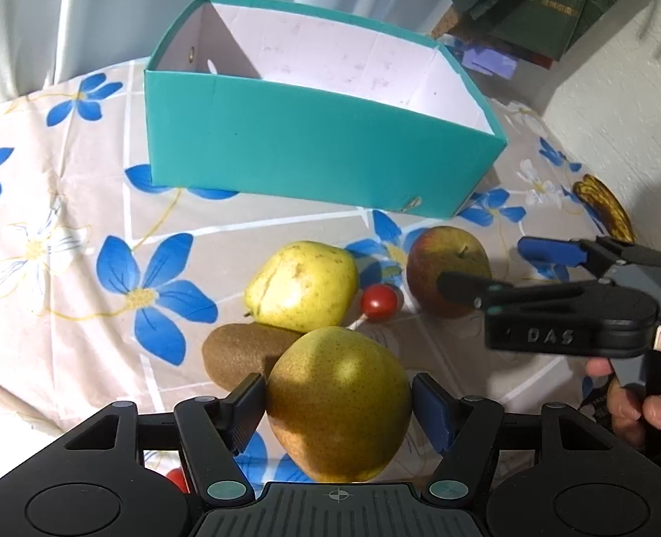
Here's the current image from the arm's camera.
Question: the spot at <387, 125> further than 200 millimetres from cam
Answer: Yes

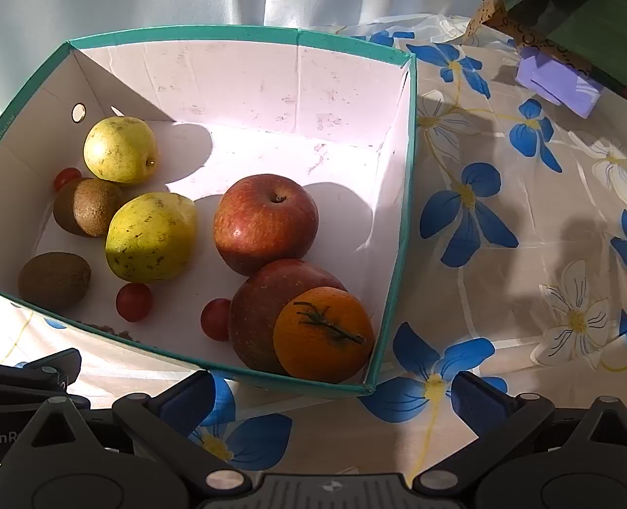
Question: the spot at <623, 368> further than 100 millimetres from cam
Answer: Yes

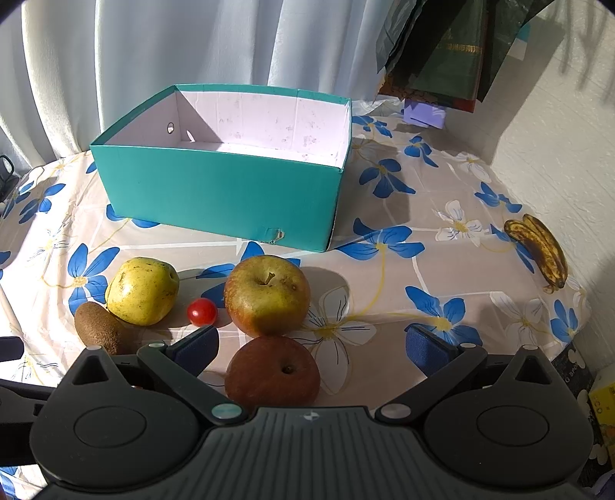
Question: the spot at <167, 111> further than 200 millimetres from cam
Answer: Yes

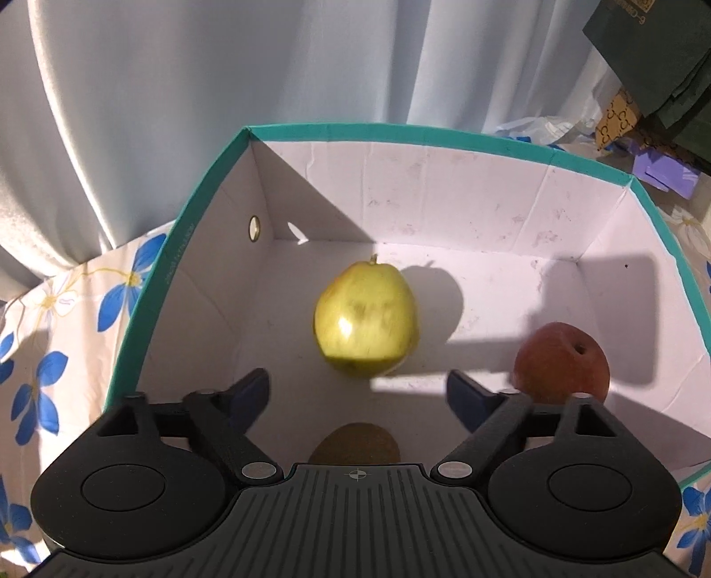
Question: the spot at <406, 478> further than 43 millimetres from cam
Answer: Yes

